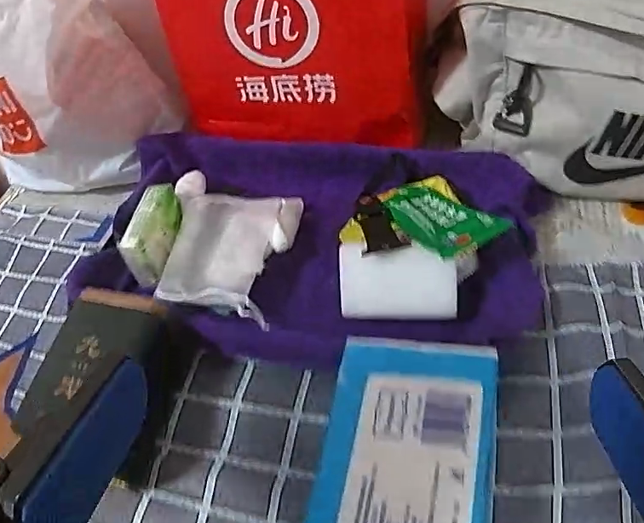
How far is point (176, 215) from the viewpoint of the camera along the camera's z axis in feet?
1.444

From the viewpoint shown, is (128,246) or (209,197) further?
(209,197)

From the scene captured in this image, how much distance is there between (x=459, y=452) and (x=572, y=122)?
0.285 meters

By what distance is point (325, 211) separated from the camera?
0.462 metres

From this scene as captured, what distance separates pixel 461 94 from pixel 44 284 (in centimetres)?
43.0

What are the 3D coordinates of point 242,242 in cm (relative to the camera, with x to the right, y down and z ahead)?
(-6.4, -1.5, 41.7)

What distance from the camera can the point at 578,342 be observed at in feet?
1.105

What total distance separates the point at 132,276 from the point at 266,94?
20.4 cm

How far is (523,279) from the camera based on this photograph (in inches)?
13.72

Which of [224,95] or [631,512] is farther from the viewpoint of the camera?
[224,95]

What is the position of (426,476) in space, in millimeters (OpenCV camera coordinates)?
(50, 109, 245)

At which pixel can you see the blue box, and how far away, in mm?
(402,482), 245 mm

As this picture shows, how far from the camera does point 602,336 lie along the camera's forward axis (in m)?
0.334

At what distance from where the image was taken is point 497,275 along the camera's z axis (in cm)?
35.7

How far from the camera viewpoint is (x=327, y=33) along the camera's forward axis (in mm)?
405

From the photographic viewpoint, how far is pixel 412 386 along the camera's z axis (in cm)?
28.0

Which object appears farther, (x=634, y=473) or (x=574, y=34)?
(x=574, y=34)

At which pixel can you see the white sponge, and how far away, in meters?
(399, 290), 0.353 meters

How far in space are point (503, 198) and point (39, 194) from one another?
50.5 centimetres
